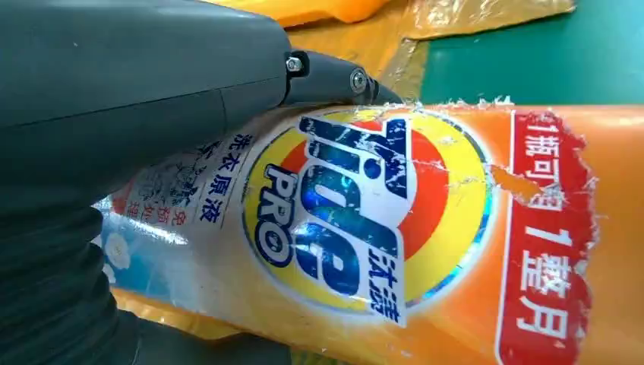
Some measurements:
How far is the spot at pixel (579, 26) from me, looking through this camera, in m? approx. 0.233 m
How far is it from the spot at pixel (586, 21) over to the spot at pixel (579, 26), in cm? approx. 0.6 cm
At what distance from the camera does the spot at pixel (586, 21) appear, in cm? approx. 23.3 cm
